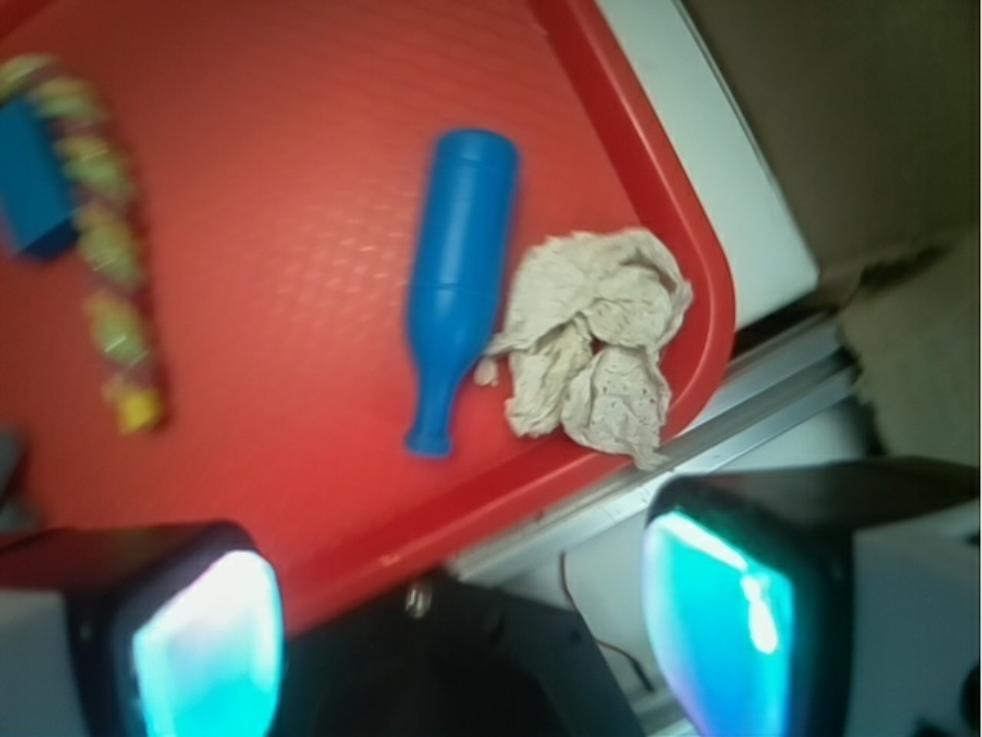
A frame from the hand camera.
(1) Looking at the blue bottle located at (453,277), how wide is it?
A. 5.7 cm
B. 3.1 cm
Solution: B
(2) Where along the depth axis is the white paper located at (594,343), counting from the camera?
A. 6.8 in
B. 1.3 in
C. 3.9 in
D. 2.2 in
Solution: A
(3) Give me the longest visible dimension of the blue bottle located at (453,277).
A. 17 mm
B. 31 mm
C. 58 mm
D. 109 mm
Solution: D
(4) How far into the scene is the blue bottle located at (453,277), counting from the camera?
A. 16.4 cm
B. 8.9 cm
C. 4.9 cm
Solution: A
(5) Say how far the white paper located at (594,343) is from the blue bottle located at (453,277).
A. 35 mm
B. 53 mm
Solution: B
